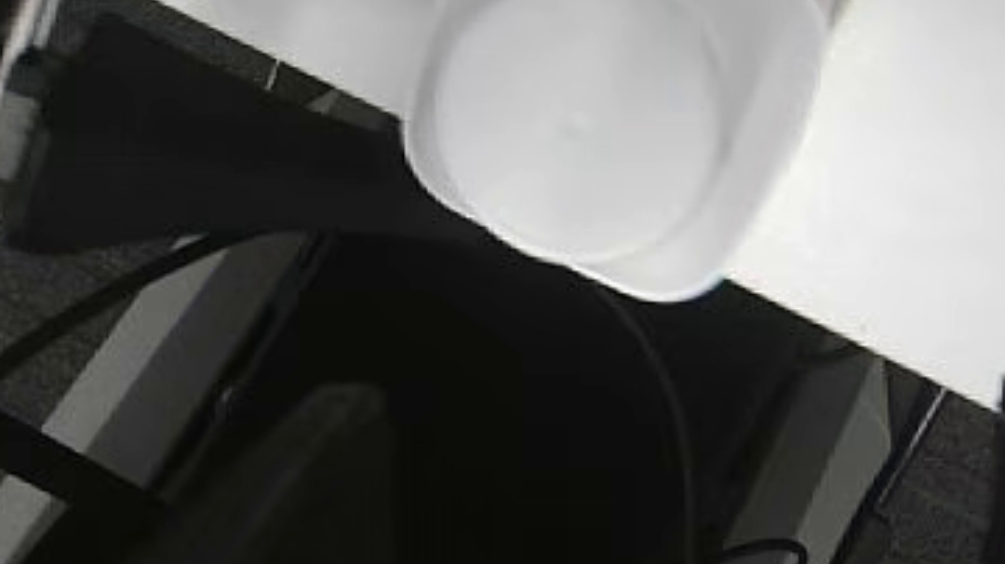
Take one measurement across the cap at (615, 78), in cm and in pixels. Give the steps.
Actual size ~ 6.0 cm
Edges: (436, 6), (793, 151)
Apparent size = sqrt((793 - 436)**2 + (151 - 6)**2) = 385 px
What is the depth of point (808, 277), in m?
0.32
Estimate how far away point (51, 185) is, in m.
0.20
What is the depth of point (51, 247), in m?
0.20
